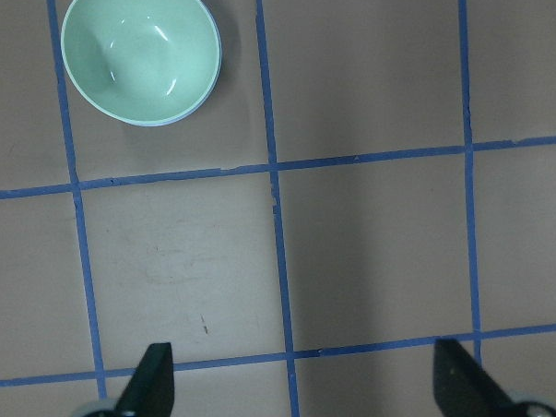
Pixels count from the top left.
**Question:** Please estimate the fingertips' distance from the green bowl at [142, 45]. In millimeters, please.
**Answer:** Estimated at 432 mm.

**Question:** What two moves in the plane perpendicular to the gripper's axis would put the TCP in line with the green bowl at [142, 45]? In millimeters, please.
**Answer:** It's 158 mm left and 193 mm up.

